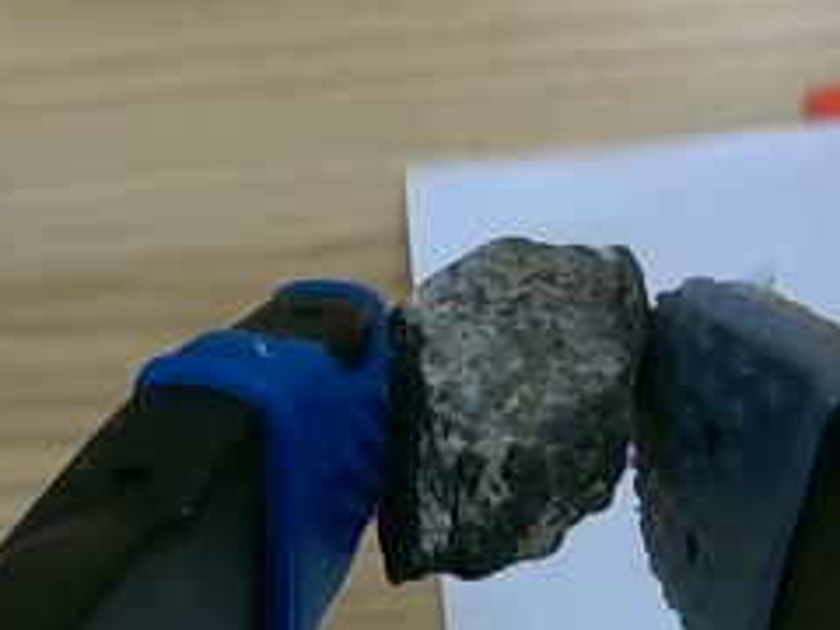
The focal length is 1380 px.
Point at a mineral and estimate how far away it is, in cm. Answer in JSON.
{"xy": [516, 411], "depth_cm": 12.7}
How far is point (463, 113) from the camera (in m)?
0.20
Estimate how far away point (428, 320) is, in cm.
13.2
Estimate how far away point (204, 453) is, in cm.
10.6
